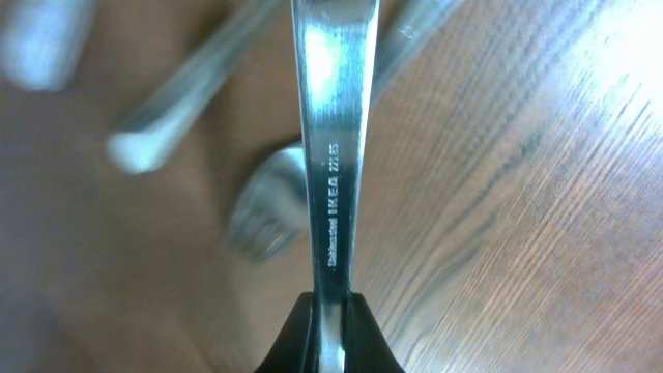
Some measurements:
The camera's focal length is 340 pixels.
1. What distance separates the point at 107,22 from the camera? Measure in mm. Reply in plain English.
Estimated at 129 mm.
2. Tell me how far into the scene the point at 173,262 sits, measured from the camera. Measure in mm. Reply in plain English.
It's roughly 163 mm from the lens.
3. Give the depth of the point at 539,294 relative to the camera. Measure in mm. Reply in plain English.
It's 150 mm away.
4. How much more depth does the point at 128,255 have than the point at 469,192? Measure in mm. Reply in plain English.
Looks like 26 mm.
5. How far does the camera sit from the point at 207,60? Measure in mm. Reply in plain English.
Looks like 130 mm.
6. Has the point at 382,244 got more than 400 mm of space between it and the camera?
No
7. Quick check: how far is the point at 128,255 from the point at 539,294? Measure in mm. Reply in plain English.
approx 194 mm
